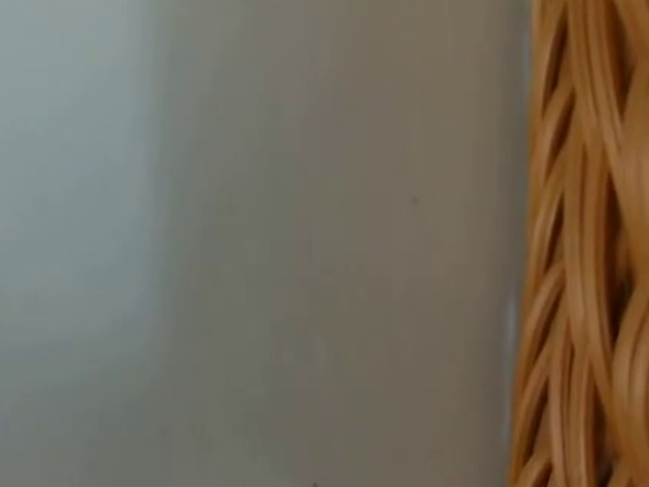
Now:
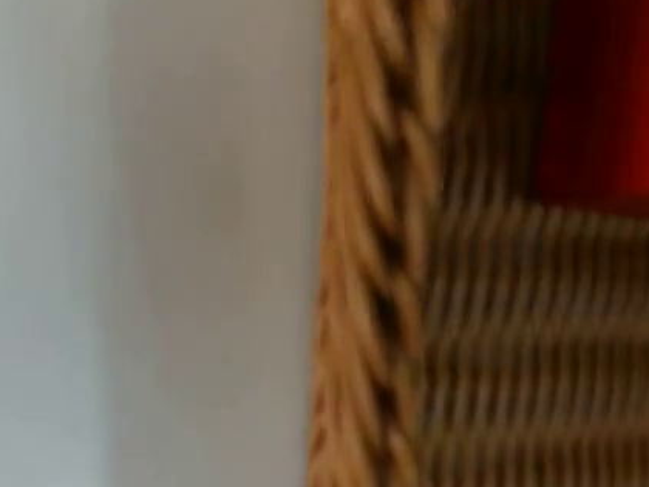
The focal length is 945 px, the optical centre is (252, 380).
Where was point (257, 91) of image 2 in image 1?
[360, 14]
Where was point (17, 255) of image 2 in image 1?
out of view
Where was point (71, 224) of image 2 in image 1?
[34, 251]
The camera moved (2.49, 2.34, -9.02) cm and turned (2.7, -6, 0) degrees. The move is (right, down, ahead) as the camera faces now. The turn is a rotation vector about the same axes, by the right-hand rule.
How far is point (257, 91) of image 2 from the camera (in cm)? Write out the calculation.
In image 1: (360, 14)
Lens distortion: small
Without the rotation = (360, 14) rotated by (-2.7, 6, 0) degrees = (459, 58)
Shift in x = 459 − 257 = 202 px
Pixels from centre = 459 − 252 = 207 px
Depth = (focal length × move right − pixels from centre × move ahead) ÷ shift = (945 × 2.49 − 207 × (-9.02)) ÷ 202 = (2353.05 − (-1867.14)) ÷ 202 = 4220.19 ÷ 202 = 20.9 cm
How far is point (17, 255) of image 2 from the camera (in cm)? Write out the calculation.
In image 1: out of view, so can't triangulate
Depth ≈ 19.8 cm
